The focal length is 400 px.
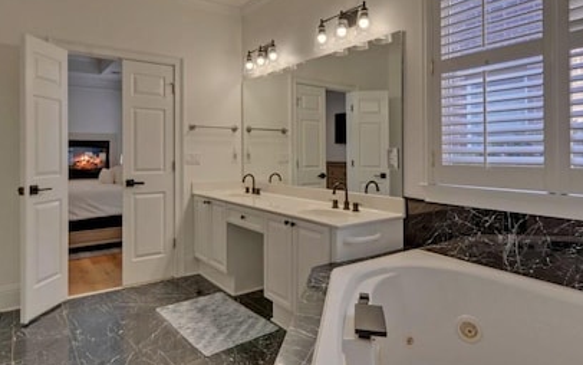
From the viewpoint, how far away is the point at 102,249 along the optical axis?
4.94m

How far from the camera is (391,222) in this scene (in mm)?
2471

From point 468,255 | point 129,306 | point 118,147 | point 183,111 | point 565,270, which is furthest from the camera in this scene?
point 118,147

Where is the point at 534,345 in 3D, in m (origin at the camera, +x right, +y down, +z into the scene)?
(1.00, 0.67, 1.61)

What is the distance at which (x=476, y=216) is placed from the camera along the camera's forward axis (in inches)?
84.1

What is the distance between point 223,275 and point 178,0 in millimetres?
2516

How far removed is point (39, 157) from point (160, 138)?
1.03 meters

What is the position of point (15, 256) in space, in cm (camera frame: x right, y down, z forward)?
(-209, 56, 308)

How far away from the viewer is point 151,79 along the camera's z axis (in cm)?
367

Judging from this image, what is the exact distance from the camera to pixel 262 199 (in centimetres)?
342

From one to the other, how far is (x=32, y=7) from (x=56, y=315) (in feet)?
7.63

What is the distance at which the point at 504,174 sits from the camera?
79.9 inches

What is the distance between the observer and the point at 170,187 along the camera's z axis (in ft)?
12.4

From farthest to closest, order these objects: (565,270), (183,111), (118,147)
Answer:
(118,147) > (183,111) > (565,270)

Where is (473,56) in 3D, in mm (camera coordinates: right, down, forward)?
(965, -663, 2163)

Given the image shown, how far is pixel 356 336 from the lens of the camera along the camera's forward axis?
4.25 feet

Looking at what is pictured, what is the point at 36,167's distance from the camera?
2.87 meters

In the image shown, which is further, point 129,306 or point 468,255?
point 129,306

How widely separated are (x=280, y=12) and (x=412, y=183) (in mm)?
2088

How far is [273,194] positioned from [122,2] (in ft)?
6.84

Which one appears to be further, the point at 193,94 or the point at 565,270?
the point at 193,94

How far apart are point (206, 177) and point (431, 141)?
7.51ft

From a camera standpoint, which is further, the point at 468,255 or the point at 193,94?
the point at 193,94
